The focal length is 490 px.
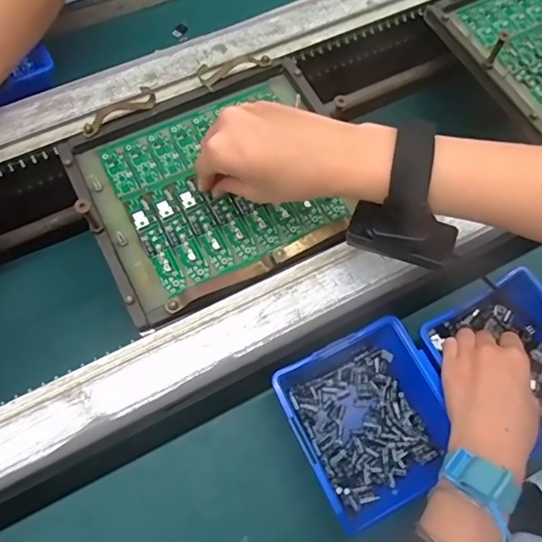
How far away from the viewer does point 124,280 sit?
1.200ft

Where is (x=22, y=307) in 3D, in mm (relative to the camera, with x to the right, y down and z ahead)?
(-238, 35, 471)

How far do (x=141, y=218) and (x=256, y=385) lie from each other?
6.46 inches

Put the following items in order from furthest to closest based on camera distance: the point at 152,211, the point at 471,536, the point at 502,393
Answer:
the point at 152,211, the point at 502,393, the point at 471,536

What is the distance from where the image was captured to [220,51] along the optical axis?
0.443 meters

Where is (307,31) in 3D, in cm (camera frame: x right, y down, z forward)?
(3.4, -22.3, 45.8)

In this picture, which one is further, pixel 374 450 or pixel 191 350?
pixel 374 450

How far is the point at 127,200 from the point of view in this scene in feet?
1.307

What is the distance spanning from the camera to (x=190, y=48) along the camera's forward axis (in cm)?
44.3

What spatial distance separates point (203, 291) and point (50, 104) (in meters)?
0.218

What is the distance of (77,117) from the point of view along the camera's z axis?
0.411m

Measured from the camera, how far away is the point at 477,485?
0.982 ft

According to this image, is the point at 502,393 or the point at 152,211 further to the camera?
the point at 152,211

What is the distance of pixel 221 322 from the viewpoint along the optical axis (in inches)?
13.94

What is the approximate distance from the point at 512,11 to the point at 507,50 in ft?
0.174

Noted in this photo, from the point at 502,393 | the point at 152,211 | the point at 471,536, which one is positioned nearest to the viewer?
the point at 471,536

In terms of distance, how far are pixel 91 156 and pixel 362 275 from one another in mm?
244

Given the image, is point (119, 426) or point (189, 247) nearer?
point (119, 426)

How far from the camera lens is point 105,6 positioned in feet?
1.789

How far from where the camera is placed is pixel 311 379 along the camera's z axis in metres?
0.458

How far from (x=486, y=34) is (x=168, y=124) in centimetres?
32.0

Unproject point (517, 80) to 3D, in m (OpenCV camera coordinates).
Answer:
(0.229, -0.177, 0.458)

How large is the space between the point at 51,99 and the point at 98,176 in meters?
0.081
